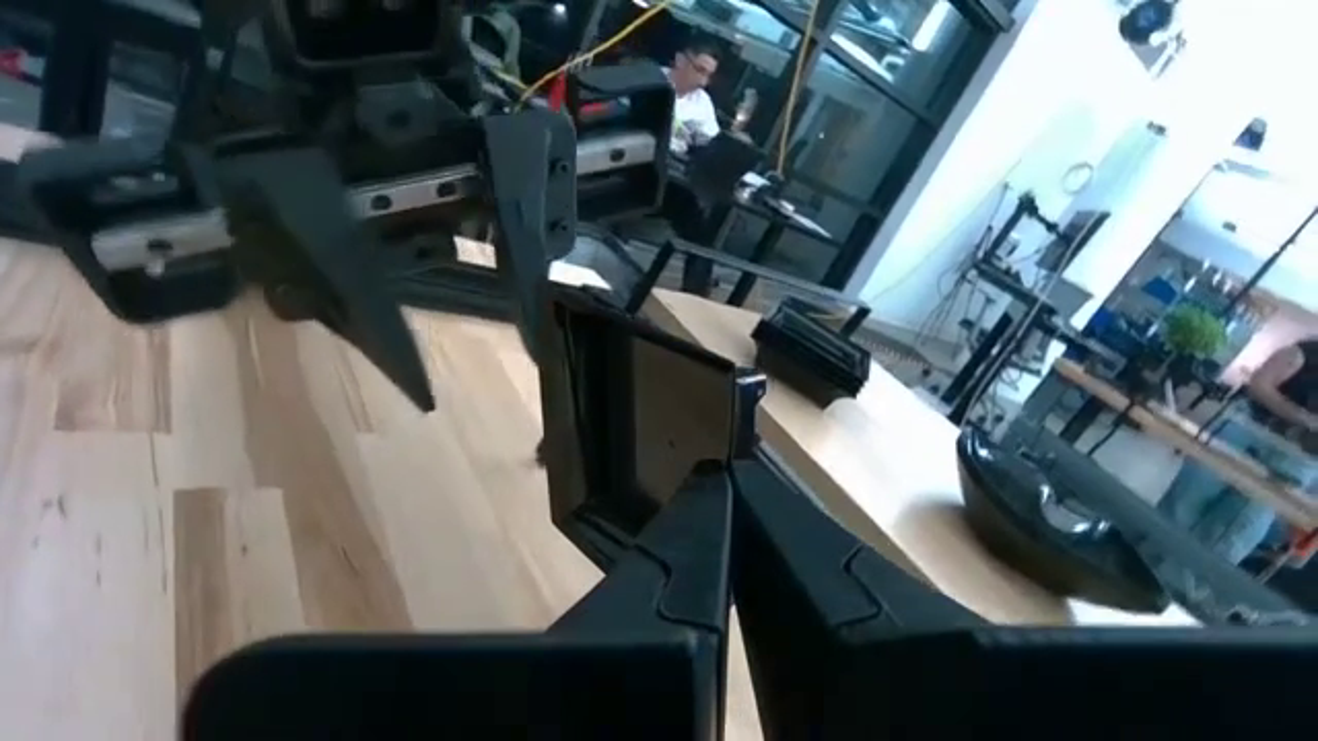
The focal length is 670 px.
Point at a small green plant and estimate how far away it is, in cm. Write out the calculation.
Position in the image: (1191, 328)
Edges: (1195, 305), (1195, 357)
Apparent span = 357 - 305 = 52 px
Actual span ≈ 21.8 cm
Distance = focal length × actual span / apparent span = 670 × 21.8 / 52 = 280.9 cm
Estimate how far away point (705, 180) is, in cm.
280.3
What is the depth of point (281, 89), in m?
0.191
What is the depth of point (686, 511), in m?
0.084
